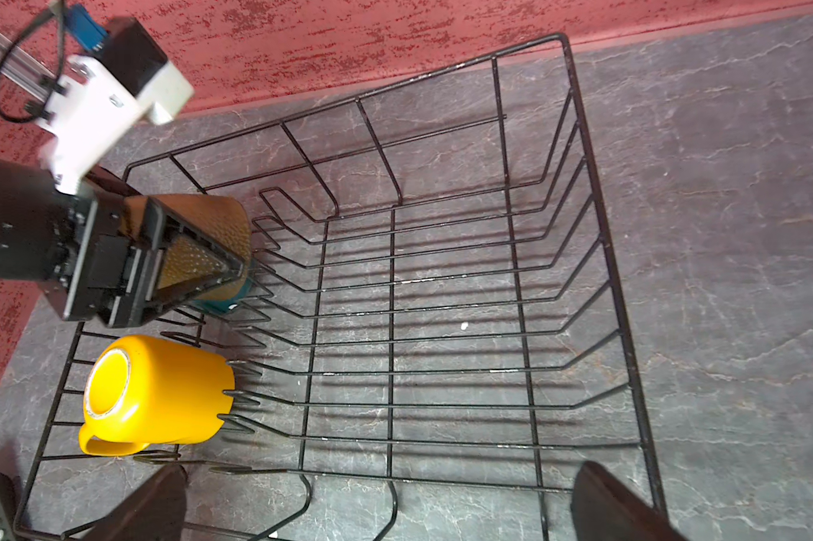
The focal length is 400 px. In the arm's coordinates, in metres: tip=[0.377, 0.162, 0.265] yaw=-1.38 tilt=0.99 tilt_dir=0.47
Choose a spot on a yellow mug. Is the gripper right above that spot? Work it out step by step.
Yellow mug: at (163, 390)
Going straight down, the gripper lands at: (501, 484)
Gap right in the image ~ -0.240 m
Gap up in the image ~ 0.060 m
Image right, in the arm's axes = (cos(yaw), sin(yaw)) = (cos(-1.38), sin(-1.38)) = (0.190, -0.982)
Image up, in the arm's axes = (-sin(yaw), cos(yaw)) = (0.982, 0.190)
Move = gap right * image right + gap up * image up = -0.240 * (0.190, -0.982) + 0.060 * (0.982, 0.190) = (0.013, 0.247) m
Goal = tip + move = (0.377, 0.162) + (0.013, 0.247) = (0.390, 0.409) m
Distance to move = sqrt(0.013**2 + 0.247**2) = 0.247 m
Lined up (within 0.02 m)? 0.247 >= 0.02, so no
